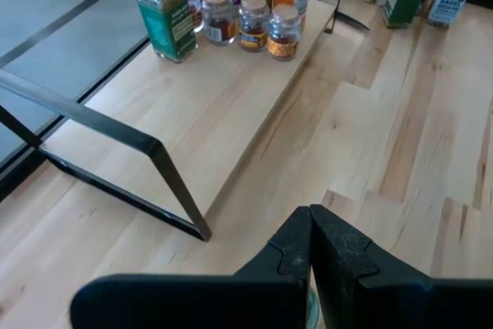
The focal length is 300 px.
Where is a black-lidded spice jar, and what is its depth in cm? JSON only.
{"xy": [220, 30], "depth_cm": 38.4}
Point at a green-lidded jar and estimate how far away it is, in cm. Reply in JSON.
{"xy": [165, 24], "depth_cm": 33.0}
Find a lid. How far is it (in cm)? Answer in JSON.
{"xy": [286, 14], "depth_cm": 35.0}
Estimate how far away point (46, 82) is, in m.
1.47
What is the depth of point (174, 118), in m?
0.34
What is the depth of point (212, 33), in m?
0.39
